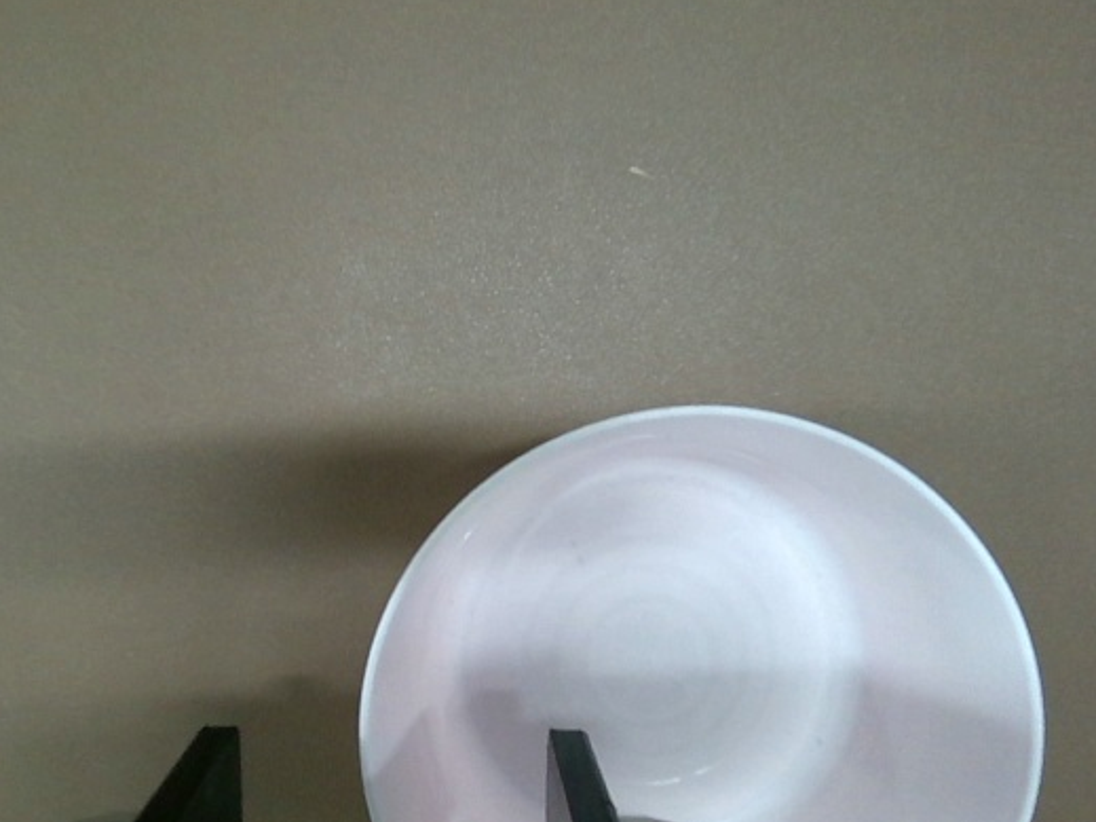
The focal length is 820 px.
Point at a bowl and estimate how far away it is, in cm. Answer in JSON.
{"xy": [712, 641], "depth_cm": 18.6}
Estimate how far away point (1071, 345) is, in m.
0.18
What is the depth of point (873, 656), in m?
0.17
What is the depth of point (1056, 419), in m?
0.18
